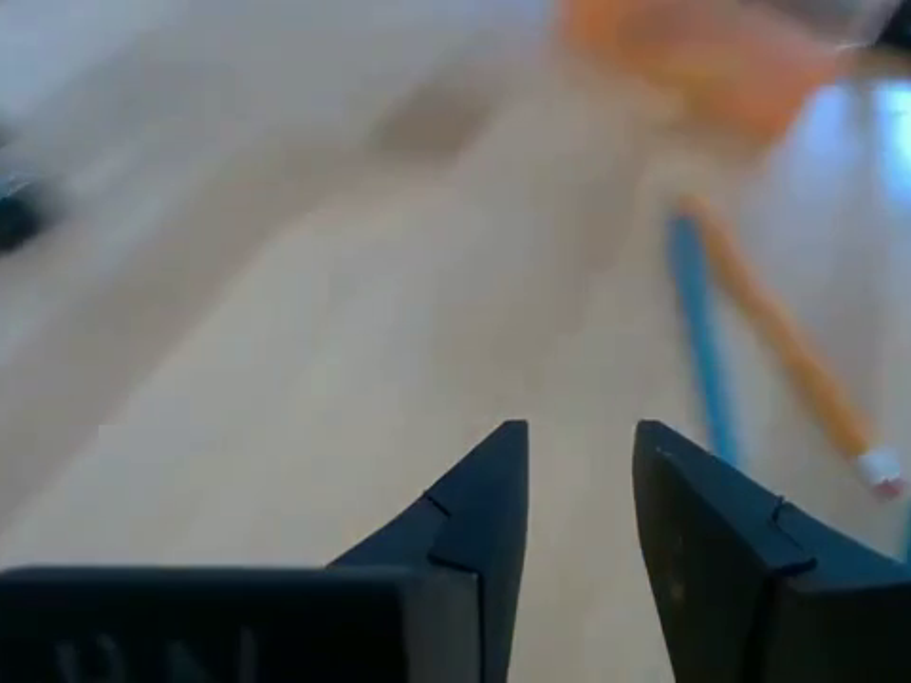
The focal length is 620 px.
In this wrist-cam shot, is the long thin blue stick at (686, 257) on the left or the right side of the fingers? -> right
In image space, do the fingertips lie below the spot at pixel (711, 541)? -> no
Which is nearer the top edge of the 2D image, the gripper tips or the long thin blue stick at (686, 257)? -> the long thin blue stick at (686, 257)
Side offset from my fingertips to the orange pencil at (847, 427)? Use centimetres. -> 12.6 cm to the right
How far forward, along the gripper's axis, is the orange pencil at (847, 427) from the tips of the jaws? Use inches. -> about 5.5 in
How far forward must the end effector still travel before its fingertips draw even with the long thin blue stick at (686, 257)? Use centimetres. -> about 20.4 cm
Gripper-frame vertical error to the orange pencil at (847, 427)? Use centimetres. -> 6.6 cm down
